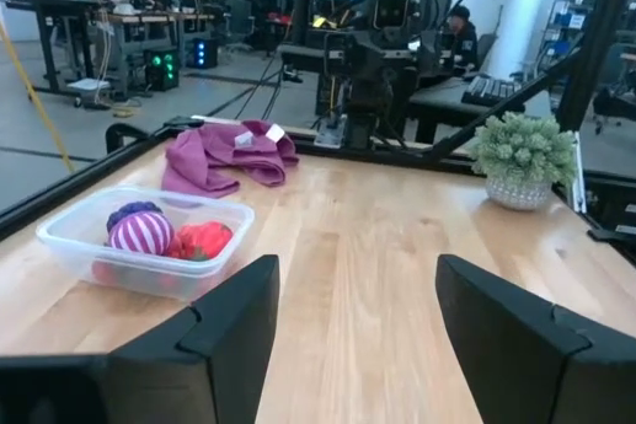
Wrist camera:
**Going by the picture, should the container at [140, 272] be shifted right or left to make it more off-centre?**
left

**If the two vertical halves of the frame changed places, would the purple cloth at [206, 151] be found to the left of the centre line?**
no

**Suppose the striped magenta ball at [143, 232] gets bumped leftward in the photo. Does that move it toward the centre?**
no

